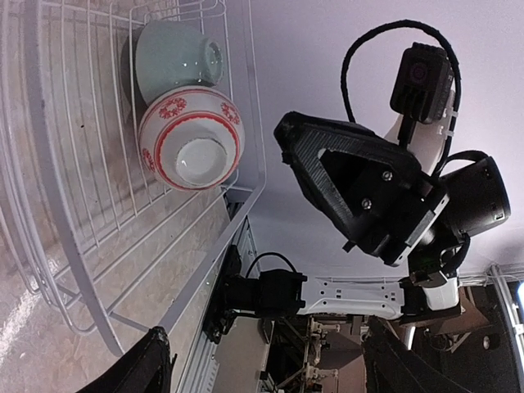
- Tell me how much farther the gripper must advance to line up with the rack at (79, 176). [centimetres]
- 13.4 cm.
- Homework: given the wrist camera view, must the robot's hand move up or down to point directly at the rack?
- Up.
- If the end effector wanted to touch the bowl at (191, 137), how should it shift along each of its own axes? [centimetres]
- Left: 5.6 cm, up: 3.2 cm, forward: 15.7 cm.
